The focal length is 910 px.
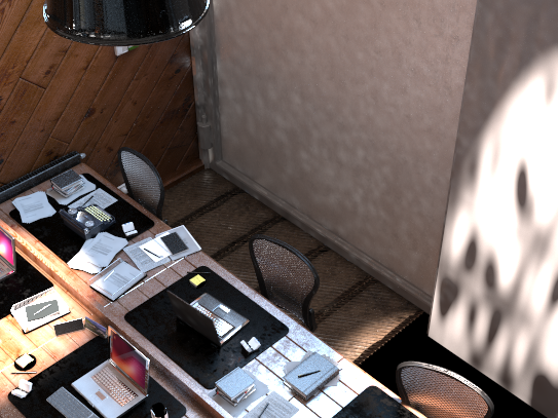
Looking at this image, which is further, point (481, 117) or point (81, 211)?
point (81, 211)

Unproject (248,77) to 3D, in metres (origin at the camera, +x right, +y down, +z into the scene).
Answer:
(-0.24, -1.04, 7.23)

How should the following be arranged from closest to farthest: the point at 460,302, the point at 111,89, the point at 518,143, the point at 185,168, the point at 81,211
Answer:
the point at 518,143, the point at 460,302, the point at 81,211, the point at 111,89, the point at 185,168

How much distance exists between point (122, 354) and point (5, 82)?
223 cm

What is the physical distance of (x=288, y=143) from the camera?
7.25 metres

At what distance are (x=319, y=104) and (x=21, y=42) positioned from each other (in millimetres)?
2120

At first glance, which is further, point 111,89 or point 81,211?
point 111,89

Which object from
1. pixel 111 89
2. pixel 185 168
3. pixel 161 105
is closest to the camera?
pixel 111 89

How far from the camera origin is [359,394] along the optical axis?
532 centimetres

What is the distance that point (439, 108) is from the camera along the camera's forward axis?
5832 mm

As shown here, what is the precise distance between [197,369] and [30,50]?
2.55 meters

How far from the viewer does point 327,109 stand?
6685 mm

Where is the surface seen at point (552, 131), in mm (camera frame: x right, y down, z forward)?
(1459, -411, 4822)

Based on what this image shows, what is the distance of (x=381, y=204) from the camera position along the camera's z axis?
6727 mm

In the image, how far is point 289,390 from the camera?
211 inches

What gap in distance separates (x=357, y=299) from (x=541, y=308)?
69.7 inches

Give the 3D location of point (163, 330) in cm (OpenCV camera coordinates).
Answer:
(-72, 76, 573)

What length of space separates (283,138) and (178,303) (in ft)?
6.93

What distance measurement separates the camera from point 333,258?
7308 mm

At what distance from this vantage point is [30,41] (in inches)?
250

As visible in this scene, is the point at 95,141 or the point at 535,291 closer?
the point at 535,291

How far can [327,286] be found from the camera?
7070 millimetres

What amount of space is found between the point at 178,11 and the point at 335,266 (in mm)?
5024
